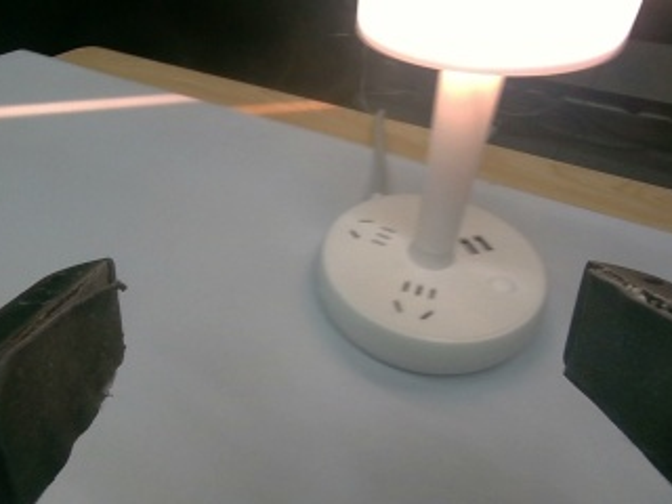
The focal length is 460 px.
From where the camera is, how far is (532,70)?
0.486ft

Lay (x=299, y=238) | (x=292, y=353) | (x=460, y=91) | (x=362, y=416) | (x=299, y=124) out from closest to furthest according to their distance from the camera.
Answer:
(x=460, y=91), (x=362, y=416), (x=292, y=353), (x=299, y=238), (x=299, y=124)

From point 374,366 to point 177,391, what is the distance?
3.81 inches

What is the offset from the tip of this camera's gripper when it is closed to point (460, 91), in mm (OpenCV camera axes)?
(48, -70, 65)

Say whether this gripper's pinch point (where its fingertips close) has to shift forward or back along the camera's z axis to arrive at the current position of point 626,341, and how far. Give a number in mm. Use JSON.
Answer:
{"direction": "back", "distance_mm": 34}

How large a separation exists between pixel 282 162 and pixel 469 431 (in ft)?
0.792

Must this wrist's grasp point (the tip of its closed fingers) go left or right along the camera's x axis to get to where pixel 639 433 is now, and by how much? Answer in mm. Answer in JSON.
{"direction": "right", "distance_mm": 50}

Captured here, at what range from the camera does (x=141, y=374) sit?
0.710 feet

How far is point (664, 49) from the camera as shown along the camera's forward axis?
4.275 ft

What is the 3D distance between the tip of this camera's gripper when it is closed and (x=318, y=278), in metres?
0.160

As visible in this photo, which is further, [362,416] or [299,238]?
[299,238]

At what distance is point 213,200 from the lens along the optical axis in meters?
0.324

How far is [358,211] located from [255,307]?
0.270 ft

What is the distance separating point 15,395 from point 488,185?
0.342 meters

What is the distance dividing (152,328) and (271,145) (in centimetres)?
20.1

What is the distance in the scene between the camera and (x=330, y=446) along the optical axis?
0.650ft

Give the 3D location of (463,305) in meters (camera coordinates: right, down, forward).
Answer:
(0.059, 0.025, 0.221)

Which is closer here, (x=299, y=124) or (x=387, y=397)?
(x=387, y=397)

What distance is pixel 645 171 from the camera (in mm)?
1593

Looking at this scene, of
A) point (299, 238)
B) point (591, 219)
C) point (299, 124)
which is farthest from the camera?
point (299, 124)

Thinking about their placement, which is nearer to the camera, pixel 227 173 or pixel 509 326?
pixel 509 326

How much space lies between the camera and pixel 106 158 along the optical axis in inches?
14.18

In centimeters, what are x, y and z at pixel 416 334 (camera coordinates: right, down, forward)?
(3.6, 3.7, 20.8)

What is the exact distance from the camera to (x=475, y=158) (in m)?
0.198

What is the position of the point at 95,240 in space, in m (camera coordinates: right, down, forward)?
(-0.159, -0.008, 0.287)

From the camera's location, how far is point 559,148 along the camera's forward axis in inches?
66.44

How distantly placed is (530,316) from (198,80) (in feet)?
1.519
